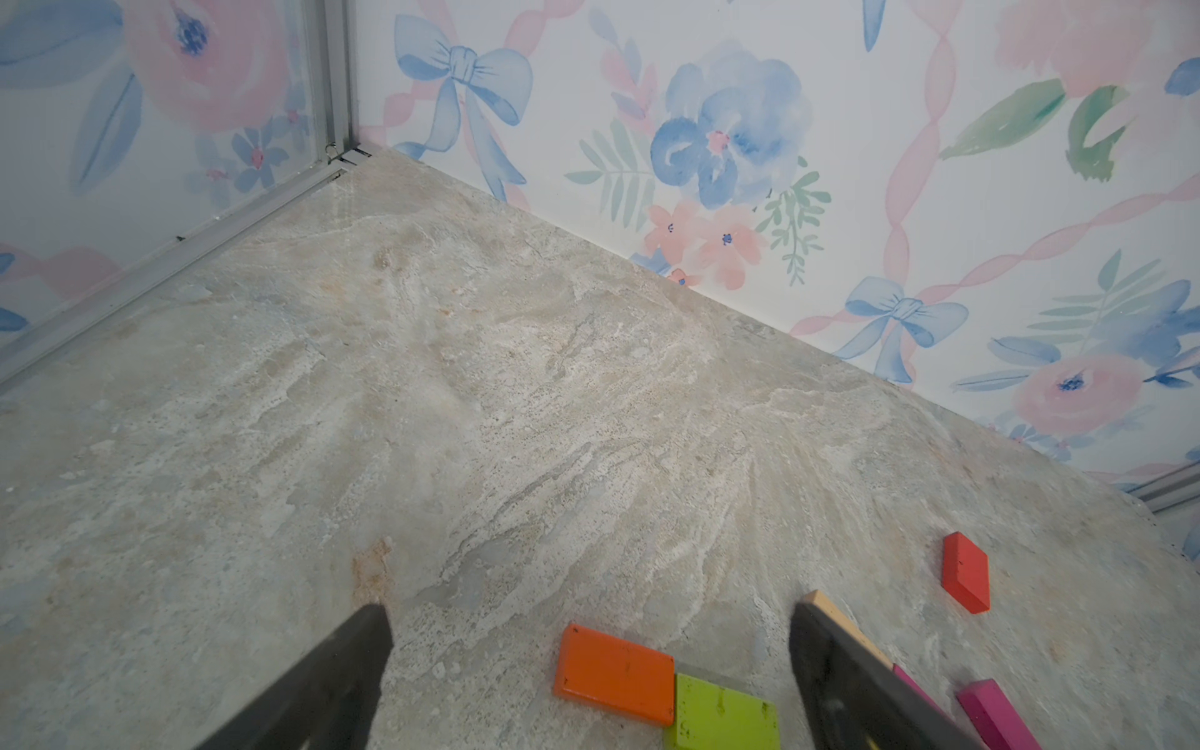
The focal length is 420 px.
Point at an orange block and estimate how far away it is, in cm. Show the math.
Pixel: (614, 673)
Edge pixels: (558, 657), (675, 692)
Apparent size = √((675 − 558)² + (692 − 657)²) = 122 px
Physical size ≈ 6.3 cm
Depth = focal length × physical size / apparent size = 420 × 6.3 / 122 = 21.7 cm
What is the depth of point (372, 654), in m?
0.087
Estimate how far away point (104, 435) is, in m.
0.213
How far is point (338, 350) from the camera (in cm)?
28.7
